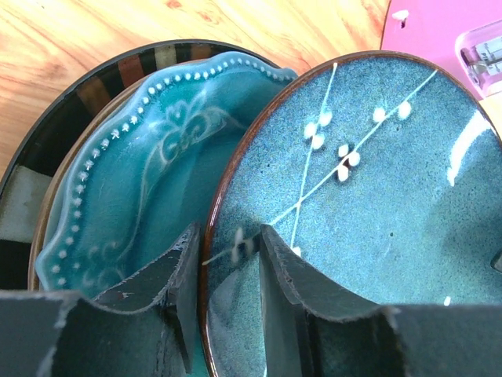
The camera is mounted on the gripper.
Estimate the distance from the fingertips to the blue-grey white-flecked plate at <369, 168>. 8.1 cm
